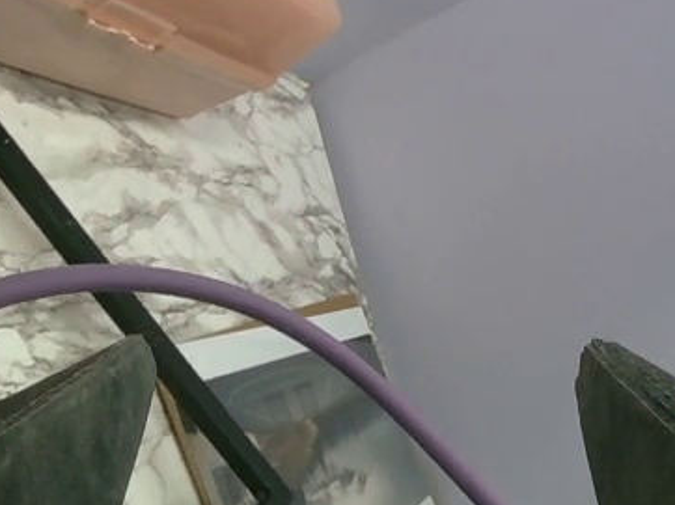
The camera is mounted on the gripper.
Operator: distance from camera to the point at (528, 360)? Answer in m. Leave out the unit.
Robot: 0.908
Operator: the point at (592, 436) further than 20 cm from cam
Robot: no
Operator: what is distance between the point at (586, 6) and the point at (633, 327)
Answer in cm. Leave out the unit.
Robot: 42.0
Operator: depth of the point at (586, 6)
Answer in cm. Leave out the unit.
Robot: 93.1
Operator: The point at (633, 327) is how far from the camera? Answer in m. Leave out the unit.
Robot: 0.844
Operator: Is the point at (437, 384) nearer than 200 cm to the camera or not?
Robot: yes
